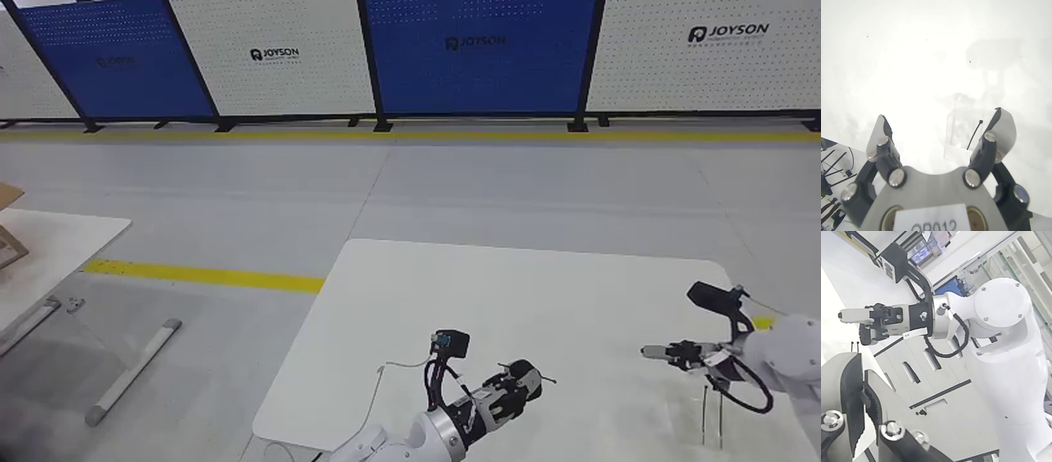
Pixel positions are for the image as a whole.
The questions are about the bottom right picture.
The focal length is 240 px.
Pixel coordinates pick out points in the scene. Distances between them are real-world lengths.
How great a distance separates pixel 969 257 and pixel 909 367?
2548 mm

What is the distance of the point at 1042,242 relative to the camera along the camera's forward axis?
4079 mm

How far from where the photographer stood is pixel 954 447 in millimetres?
1134

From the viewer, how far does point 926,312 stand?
1.245 ft

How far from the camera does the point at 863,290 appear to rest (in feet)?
8.628

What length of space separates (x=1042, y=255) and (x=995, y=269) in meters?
0.658

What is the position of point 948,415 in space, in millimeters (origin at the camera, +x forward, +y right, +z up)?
(1149, 57, -330)

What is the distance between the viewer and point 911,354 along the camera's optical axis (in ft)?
3.954

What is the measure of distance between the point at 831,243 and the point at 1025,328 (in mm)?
2622

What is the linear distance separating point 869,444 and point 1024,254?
4.477 metres

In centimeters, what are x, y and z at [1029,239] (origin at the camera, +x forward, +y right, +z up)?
(431.1, 135.3, 162.9)

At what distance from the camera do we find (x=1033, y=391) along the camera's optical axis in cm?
39.0

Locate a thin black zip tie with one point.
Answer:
(857, 347)

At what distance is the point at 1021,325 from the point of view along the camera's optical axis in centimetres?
38.9

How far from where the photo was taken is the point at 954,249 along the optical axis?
11.129 feet
